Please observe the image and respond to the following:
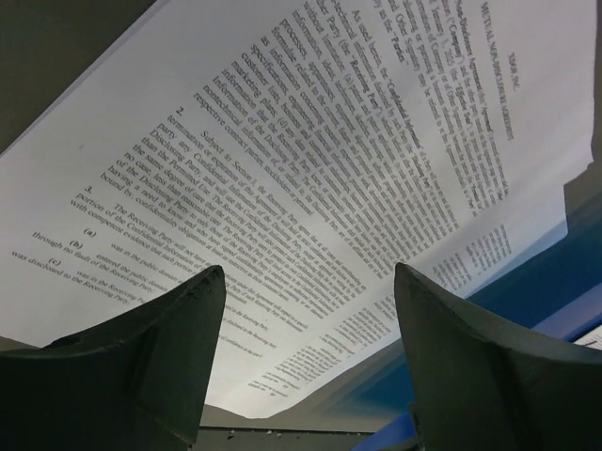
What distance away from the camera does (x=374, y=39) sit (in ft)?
0.44

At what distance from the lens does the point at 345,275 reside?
0.733 ft

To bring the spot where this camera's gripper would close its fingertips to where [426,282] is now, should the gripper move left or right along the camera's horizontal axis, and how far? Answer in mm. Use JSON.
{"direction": "right", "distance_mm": 38}

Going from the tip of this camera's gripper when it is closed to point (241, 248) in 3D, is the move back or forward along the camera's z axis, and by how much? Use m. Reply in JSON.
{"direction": "forward", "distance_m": 0.033}

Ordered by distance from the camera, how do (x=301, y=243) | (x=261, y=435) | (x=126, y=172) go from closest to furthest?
1. (x=126, y=172)
2. (x=301, y=243)
3. (x=261, y=435)

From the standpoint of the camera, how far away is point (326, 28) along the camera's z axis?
12.6cm

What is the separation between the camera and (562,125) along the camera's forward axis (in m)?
0.20

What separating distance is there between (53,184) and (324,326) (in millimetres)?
183

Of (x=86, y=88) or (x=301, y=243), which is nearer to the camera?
(x=86, y=88)

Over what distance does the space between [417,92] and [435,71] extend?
1.1 centimetres

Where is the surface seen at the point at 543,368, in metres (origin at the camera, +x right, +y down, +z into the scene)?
(0.034, 0.021, 0.053)

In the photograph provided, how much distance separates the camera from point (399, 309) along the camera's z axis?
0.14m

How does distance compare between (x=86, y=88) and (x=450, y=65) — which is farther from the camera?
(x=450, y=65)

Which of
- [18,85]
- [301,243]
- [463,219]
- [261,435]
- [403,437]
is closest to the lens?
[18,85]

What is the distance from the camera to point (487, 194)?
213 mm

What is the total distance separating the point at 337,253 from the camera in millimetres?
208

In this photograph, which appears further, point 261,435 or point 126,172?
point 261,435

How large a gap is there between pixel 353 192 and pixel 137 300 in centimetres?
12.1

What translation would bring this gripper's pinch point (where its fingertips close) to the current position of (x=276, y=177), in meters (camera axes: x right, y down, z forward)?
(-0.014, -0.041, 0.012)

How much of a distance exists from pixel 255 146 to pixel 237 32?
0.141ft

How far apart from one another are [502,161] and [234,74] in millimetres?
152

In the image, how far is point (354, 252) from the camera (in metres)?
0.21

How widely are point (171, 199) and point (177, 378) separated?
7.9 cm

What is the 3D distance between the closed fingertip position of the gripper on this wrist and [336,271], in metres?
0.07

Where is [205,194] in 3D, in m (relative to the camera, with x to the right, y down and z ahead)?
(-0.043, -0.014, 0.156)

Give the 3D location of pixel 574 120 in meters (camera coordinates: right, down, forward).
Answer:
(0.145, -0.057, 0.195)

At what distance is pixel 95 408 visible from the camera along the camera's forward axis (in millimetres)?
62
